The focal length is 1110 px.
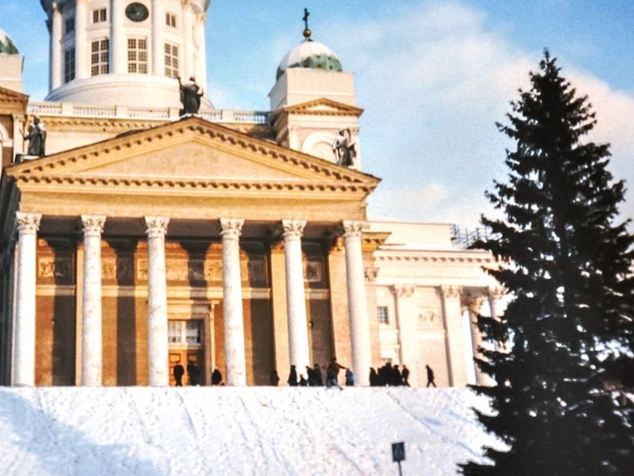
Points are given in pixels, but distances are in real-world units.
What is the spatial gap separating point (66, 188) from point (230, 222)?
200 inches

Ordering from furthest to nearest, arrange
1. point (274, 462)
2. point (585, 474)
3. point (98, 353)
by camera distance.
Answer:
point (98, 353)
point (274, 462)
point (585, 474)

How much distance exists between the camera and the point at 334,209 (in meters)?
35.3

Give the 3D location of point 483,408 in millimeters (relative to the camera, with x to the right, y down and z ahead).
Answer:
(3865, 3985, 26347)

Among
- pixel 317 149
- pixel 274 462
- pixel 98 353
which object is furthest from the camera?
pixel 317 149

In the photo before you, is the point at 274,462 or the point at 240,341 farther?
the point at 240,341

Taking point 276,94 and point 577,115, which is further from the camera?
point 276,94

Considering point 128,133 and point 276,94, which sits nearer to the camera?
point 128,133

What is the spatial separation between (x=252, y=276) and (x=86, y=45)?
50.8 ft

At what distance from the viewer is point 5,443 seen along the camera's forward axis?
22.0m

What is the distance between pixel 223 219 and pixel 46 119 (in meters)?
11.5

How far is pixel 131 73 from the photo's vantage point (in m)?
46.2

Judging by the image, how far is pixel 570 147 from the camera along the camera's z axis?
19.5 m

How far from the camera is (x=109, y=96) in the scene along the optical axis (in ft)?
148

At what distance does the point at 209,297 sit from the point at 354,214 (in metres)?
5.74

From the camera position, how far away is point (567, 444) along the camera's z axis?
56.4 ft

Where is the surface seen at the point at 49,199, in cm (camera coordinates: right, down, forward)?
(-808, -117, 3323)

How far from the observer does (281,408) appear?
25.9 meters

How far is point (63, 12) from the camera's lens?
159ft

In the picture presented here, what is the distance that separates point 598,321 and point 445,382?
28259mm

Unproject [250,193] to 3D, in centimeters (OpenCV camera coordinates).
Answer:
(-206, -138, 3459)

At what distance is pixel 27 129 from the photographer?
41899 millimetres

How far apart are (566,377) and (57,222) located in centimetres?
2078
